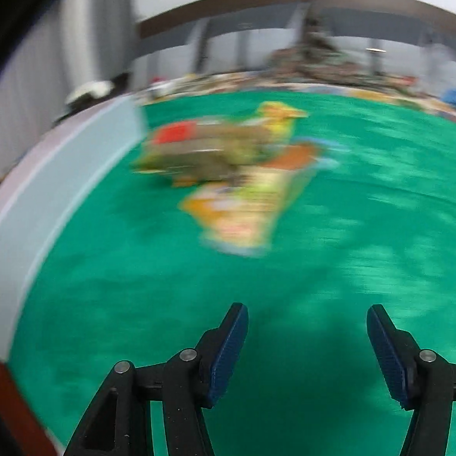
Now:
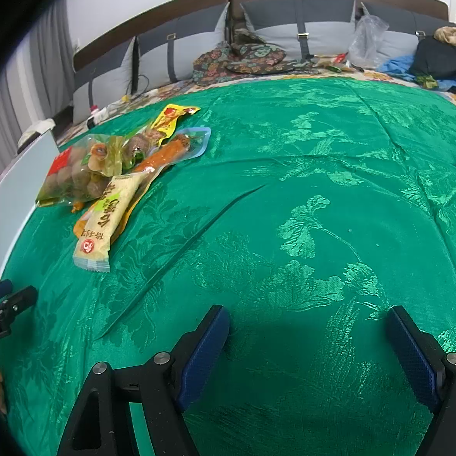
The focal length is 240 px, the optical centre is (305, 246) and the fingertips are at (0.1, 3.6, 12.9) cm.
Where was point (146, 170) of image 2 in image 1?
[279, 169]
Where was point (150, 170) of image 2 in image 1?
[284, 170]
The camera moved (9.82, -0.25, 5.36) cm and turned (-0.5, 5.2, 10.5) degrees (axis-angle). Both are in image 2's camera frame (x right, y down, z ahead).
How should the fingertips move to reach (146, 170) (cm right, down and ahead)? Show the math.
In image 1: (279, 169)
Lens distortion: too large to triangulate
Estimated depth: about 18.9 cm
Right of the camera: about -15.5 cm
Down from the camera: about -7.4 cm
Offset = (right, down, depth) - fingertips = (-15.5, -7.4, 18.9) - (0.1, 3.6, 12.9) = (-15.6, -11.0, 6.0) cm
Would closing now pinch that exact spot? no
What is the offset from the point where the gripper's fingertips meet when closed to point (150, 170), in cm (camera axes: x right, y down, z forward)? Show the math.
In image 1: (284, 170)
Lens distortion: too large to triangulate
Estimated depth: about 19.2 cm
Right of the camera: about -15.3 cm
Down from the camera: about -7.4 cm
Offset = (right, down, depth) - fingertips = (-15.3, -7.4, 19.2) - (0.1, 3.6, 12.9) = (-15.4, -11.0, 6.3) cm
Would closing now pinch that exact spot? no
